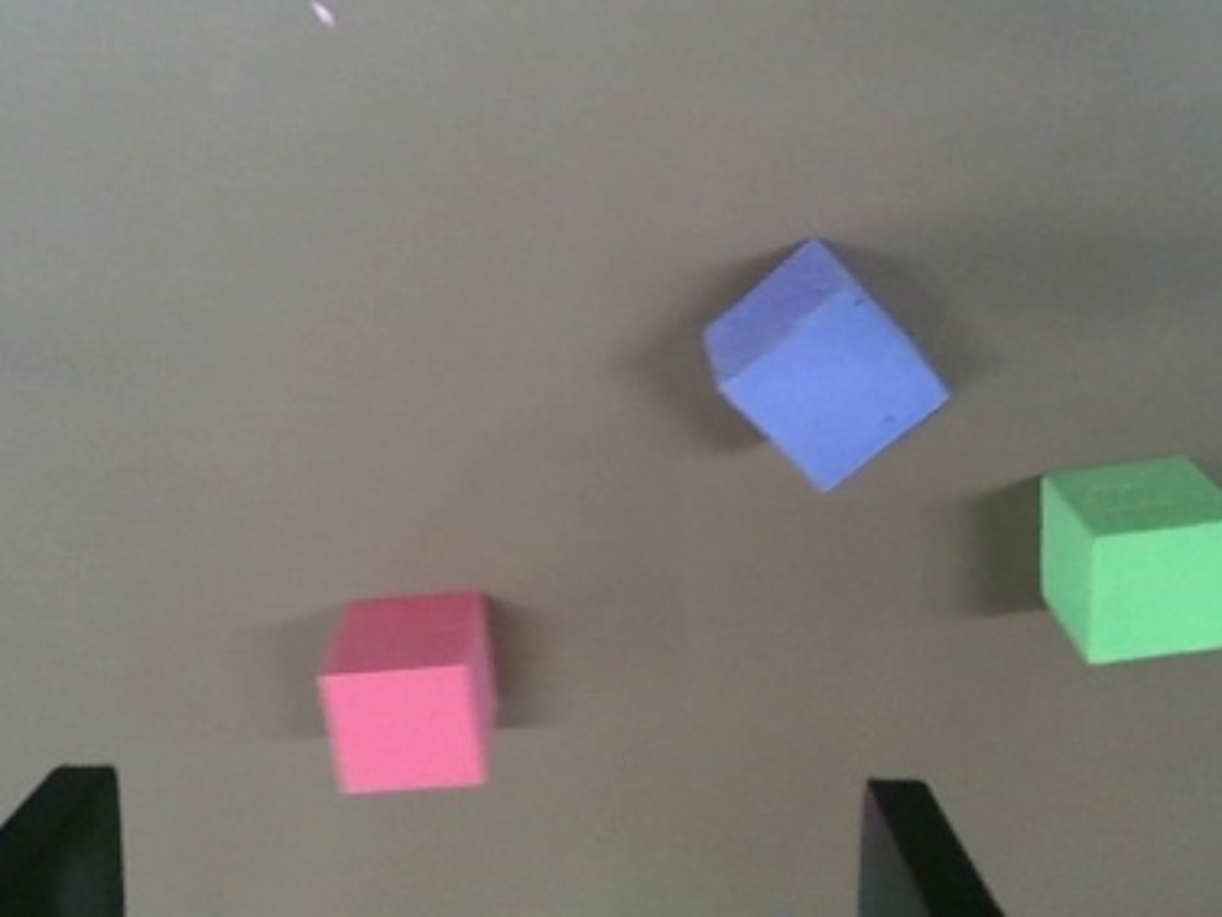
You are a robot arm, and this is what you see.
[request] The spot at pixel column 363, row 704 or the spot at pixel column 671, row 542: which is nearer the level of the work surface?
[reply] The spot at pixel column 671, row 542.
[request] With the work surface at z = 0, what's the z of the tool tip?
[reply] 35.9 cm.
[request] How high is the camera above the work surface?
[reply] 49.2 cm.
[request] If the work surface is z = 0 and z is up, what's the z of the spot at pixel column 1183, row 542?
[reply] 5.8 cm.
